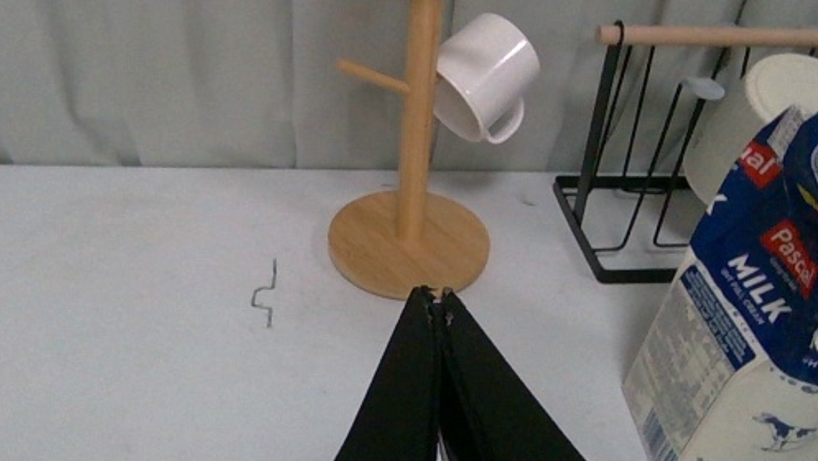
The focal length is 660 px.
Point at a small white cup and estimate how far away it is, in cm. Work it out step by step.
Position in the image: (486, 63)
Opposite edges: (463, 137), (503, 18)
Size in pixels = sqrt((503 - 463)^2 + (137 - 18)^2) = 126 px
Real size ≈ 9.0 cm
Distance from the camera = focal length * real size / size in pixels = 660 * 9.0 / 126 = 47.1 cm
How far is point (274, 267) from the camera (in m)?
0.500
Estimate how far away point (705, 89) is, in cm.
41.2
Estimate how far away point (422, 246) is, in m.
0.505
